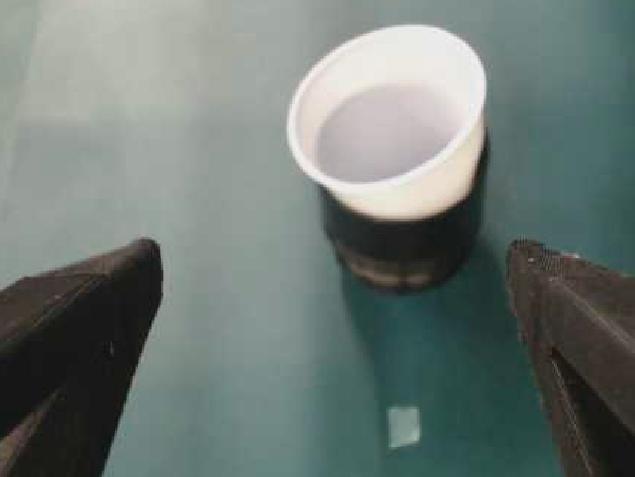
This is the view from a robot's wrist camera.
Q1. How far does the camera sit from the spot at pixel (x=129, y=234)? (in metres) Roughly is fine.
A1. 0.43 m

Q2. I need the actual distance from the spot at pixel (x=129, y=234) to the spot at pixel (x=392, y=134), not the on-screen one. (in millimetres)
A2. 130 mm

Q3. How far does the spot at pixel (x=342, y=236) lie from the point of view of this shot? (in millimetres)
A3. 377 mm

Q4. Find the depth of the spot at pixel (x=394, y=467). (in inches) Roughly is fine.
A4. 14 in

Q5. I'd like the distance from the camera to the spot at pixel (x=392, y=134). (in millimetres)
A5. 401 mm

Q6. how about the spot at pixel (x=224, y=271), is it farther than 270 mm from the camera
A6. yes

